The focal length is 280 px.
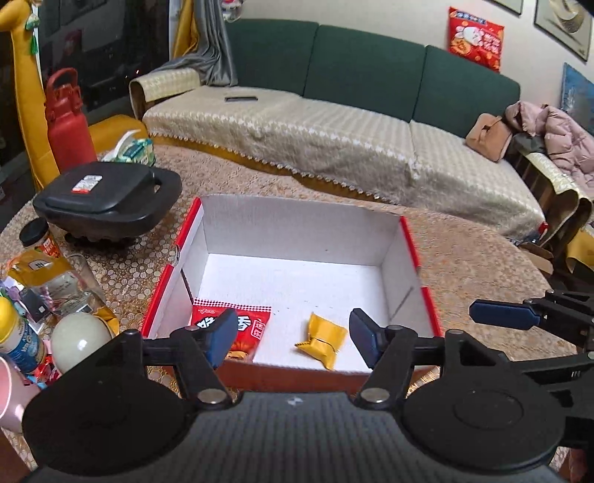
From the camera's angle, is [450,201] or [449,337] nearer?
[449,337]

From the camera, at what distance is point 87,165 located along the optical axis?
397mm

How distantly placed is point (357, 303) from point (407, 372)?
316 mm

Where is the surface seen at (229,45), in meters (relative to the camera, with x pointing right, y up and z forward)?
(-0.377, 1.180, 1.280)

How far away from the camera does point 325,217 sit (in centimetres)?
36.8

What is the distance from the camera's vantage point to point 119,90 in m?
1.35

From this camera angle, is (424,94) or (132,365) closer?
(132,365)

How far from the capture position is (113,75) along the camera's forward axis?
4.238 ft

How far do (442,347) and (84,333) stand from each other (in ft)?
1.03

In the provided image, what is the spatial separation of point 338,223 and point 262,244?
4.45 inches

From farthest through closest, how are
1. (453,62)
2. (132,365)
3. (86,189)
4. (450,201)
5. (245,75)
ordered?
(245,75) > (453,62) > (450,201) > (86,189) > (132,365)

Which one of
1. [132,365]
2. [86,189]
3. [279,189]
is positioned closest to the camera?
[132,365]

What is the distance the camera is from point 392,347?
85 millimetres

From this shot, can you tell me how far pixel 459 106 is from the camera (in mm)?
1177

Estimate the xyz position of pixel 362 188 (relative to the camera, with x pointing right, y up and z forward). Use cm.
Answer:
(27.0, 23.3, 104.8)

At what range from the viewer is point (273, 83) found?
1.43 metres

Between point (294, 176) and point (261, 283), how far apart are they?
0.80 metres

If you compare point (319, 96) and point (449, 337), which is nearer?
point (449, 337)

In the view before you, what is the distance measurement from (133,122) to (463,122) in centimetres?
174.1

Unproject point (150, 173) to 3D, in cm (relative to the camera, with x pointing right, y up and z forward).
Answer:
(-23.9, 12.4, 40.8)

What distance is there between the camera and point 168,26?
123.5 centimetres

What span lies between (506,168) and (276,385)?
142.7cm

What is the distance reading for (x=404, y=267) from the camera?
330mm
